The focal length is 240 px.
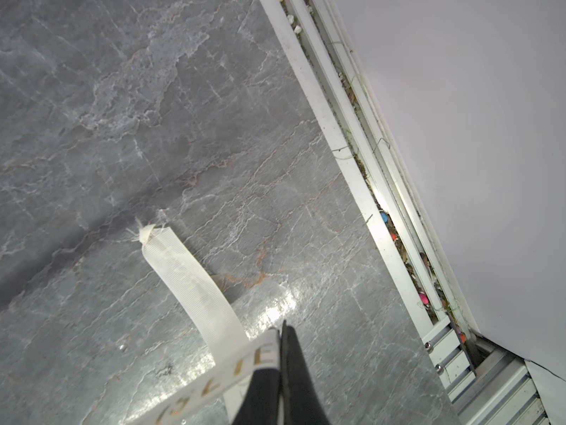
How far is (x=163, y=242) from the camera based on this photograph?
0.161 metres

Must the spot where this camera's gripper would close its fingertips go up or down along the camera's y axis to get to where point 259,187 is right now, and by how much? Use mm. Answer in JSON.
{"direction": "up", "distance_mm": 65}

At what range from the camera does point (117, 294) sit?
158 millimetres

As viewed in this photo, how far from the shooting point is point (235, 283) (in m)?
0.178

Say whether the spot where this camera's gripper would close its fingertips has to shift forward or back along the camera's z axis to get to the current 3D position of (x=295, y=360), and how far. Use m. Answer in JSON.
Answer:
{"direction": "back", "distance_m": 0.021}

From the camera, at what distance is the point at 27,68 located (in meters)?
0.134

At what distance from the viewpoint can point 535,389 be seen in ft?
0.922

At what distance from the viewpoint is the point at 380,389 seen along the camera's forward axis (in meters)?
0.221

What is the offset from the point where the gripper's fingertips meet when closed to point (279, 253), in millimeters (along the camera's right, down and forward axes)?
(0, -18, 89)

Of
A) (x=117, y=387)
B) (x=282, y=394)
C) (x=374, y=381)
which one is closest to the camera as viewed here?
(x=282, y=394)

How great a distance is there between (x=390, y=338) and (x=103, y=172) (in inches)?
10.11

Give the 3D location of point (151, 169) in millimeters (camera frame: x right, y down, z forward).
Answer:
(-87, -27, 156)

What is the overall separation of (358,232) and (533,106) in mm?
128

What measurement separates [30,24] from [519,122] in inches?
11.90

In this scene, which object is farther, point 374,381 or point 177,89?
point 374,381

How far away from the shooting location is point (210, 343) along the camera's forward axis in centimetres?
17.4

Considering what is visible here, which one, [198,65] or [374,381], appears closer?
[198,65]

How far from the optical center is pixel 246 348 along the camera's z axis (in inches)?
4.24

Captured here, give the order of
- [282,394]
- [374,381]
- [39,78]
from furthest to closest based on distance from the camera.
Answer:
[374,381], [39,78], [282,394]

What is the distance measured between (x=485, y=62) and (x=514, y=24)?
21 millimetres

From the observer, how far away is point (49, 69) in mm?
137

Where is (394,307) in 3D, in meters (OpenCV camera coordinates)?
(0.100, 0.079, 0.217)

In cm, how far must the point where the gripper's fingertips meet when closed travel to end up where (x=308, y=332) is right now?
11.2

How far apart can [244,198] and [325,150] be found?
0.072m

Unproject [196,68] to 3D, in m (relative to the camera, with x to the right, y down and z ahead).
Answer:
(-0.058, -0.091, 0.157)

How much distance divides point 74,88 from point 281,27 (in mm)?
144
